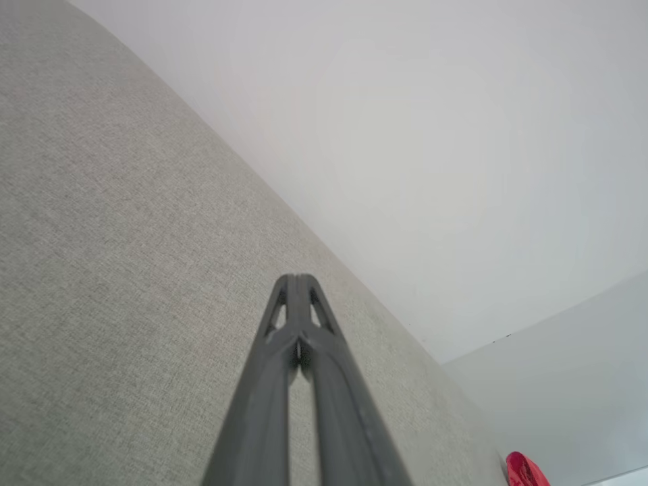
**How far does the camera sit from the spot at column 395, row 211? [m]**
roughly 0.671 meters

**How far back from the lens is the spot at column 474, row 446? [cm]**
roughly 48.4 centimeters

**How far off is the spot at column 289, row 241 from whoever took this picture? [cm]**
roughly 38.9 centimeters

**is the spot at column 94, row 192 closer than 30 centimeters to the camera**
yep

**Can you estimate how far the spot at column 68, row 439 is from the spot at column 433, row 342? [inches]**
roughly 33.4 inches

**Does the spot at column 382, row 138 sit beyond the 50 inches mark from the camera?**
nope

